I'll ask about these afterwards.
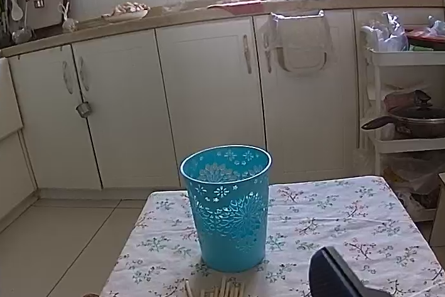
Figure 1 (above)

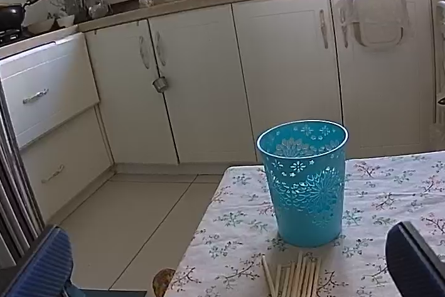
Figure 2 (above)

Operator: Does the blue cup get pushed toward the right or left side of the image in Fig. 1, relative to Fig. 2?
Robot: left
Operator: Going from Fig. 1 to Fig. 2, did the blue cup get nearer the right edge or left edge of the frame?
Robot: right edge
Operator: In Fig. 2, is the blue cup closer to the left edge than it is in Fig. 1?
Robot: no
